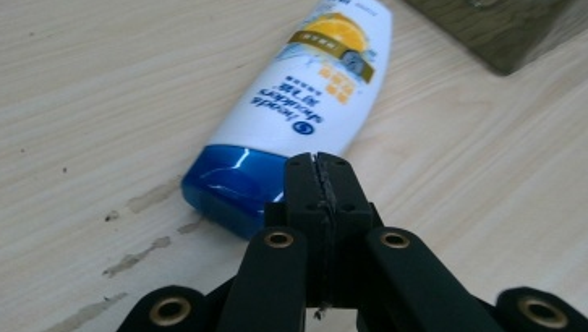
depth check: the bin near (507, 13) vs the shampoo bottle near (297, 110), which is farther the bin
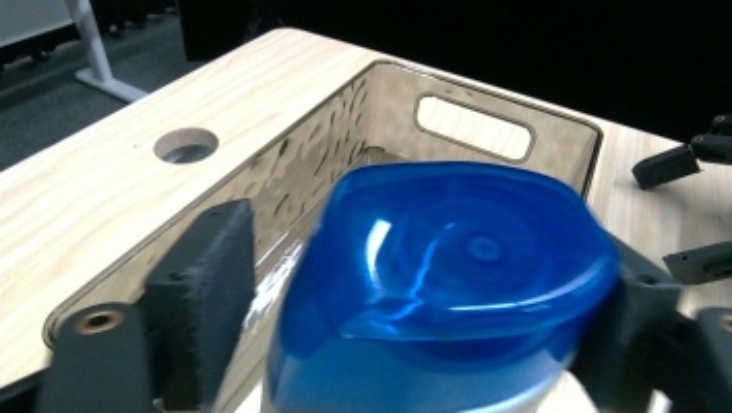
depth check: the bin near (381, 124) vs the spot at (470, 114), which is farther the spot at (470, 114)
